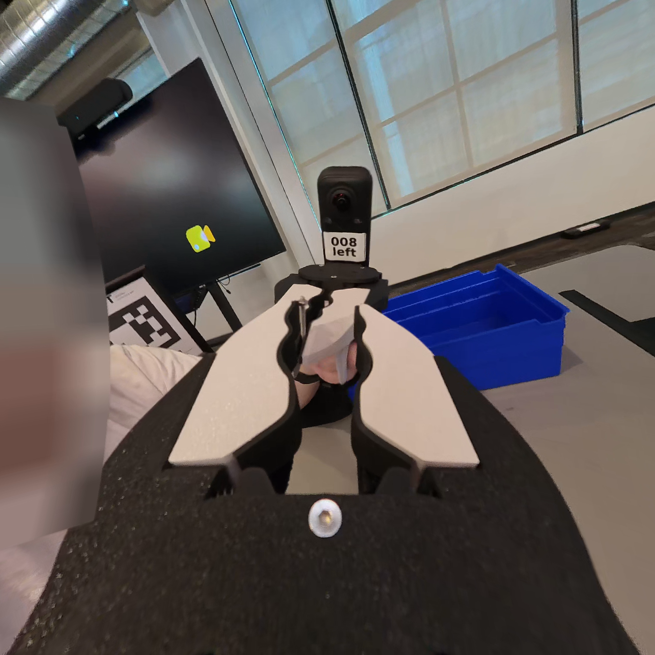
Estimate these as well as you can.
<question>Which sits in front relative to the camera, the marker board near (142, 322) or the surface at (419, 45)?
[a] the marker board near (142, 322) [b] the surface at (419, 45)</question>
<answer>a</answer>
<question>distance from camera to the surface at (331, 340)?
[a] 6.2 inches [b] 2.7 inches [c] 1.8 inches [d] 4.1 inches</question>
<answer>a</answer>
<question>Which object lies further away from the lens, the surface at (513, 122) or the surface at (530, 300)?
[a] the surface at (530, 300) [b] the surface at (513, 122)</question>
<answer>b</answer>
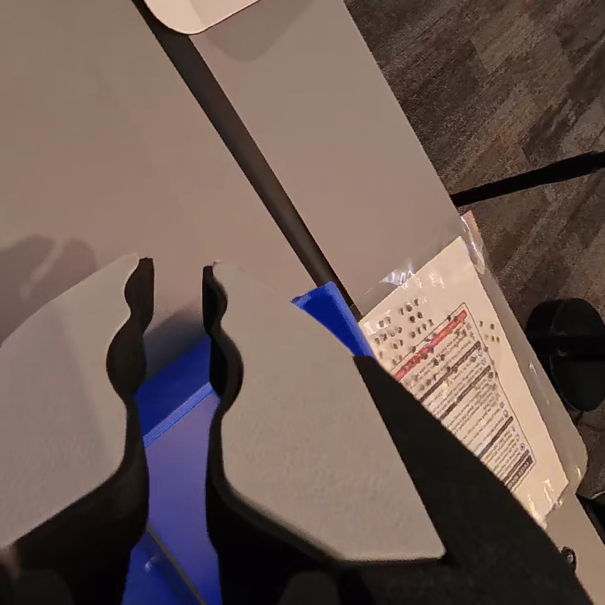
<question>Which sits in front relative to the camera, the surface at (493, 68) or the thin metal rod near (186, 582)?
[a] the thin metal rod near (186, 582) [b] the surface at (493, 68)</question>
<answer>a</answer>
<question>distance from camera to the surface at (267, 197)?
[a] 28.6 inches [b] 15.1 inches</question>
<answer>b</answer>
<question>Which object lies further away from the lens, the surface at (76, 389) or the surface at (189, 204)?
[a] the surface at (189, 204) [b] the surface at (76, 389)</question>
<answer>a</answer>
